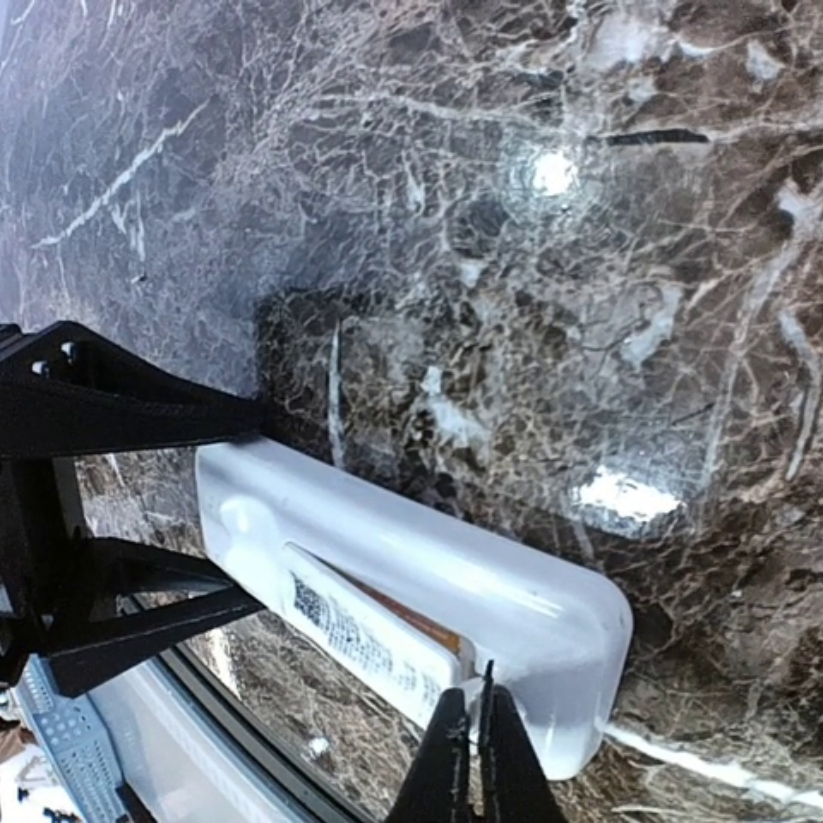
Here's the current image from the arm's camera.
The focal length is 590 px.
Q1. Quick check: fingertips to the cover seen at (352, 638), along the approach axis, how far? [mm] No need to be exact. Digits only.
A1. 23

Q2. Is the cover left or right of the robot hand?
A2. left

